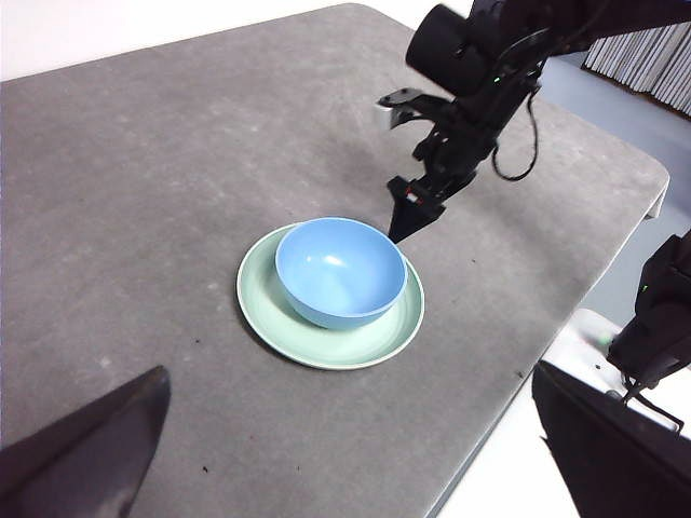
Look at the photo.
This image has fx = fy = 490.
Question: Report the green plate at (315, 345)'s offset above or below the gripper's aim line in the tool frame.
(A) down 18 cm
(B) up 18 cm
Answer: A

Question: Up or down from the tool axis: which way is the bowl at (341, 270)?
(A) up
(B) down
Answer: B

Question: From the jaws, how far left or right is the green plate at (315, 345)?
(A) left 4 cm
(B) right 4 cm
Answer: A

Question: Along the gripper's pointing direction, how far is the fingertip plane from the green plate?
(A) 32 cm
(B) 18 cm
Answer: A

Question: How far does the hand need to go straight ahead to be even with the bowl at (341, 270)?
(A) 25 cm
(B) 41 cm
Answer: B

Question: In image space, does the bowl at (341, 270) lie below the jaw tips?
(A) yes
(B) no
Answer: B

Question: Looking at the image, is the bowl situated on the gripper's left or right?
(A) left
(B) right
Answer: A

